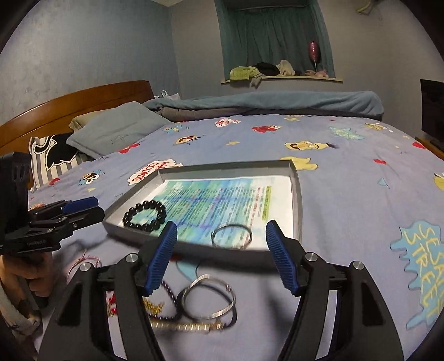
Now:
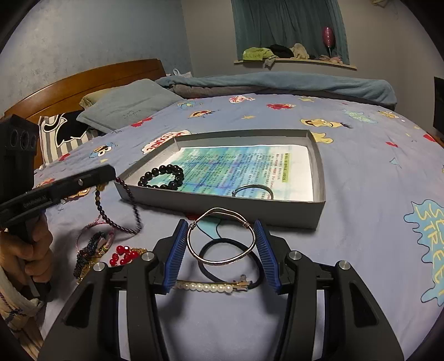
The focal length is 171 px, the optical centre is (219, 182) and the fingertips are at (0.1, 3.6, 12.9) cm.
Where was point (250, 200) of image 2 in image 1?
[226, 249]
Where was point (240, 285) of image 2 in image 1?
[216, 326]
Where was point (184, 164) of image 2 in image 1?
[167, 199]
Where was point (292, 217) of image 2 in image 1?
[267, 262]
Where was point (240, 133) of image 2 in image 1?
[222, 166]
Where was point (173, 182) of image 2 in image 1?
[154, 221]
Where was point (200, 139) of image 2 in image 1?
[183, 172]
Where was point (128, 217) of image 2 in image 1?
[113, 254]
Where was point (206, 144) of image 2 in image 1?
[189, 177]
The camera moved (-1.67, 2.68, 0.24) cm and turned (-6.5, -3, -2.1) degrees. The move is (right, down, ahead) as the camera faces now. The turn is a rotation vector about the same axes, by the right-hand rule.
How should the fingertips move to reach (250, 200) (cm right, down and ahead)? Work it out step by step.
Match in image 1: (226, 249)
Lens distortion: too large to triangulate
Estimated depth ≈ 14.7 cm
Right of the camera = (x - centre x) * depth / focal length = (250 - 219) * 14.7 / 171 = 2.7 cm
Down from the camera = (y - centre y) * depth / focal length = (200 - 182) * 14.7 / 171 = 1.5 cm
From the fingertips = (right, down, depth) - fingertips = (2.7, 1.5, 14.7) - (0.1, 3.6, 12.9) = (2.6, -2.1, 1.8) cm
Between the fingers? no
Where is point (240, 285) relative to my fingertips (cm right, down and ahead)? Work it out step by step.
Match in image 1: (216, 326)
Lens distortion: too large to triangulate
Estimated depth ≈ 11.1 cm
Right of the camera ≈ 1.6 cm
Down from the camera ≈ 7.7 cm
From the fingertips = (right, down, depth) - fingertips = (1.6, 7.7, 11.1) - (0.1, 3.6, 12.9) = (1.5, 4.1, -1.8) cm
Between the fingers? no
